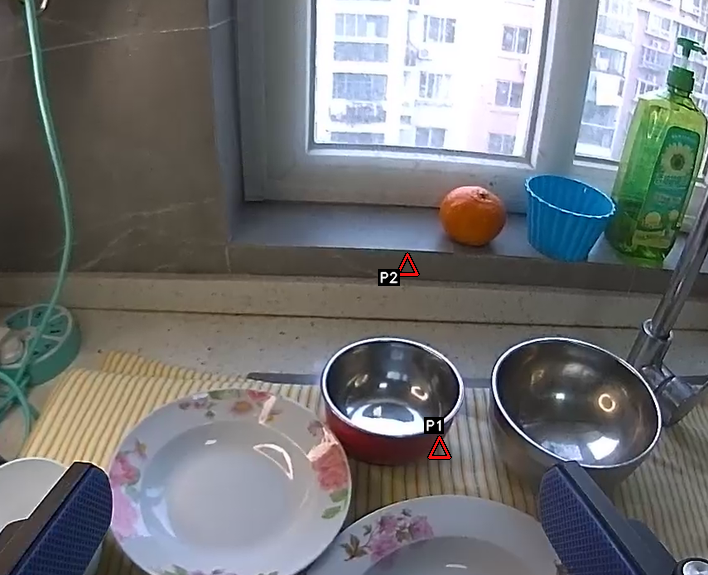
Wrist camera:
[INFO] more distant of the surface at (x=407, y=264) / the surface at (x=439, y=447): the surface at (x=407, y=264)
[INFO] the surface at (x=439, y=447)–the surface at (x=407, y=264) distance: 23 centimetres
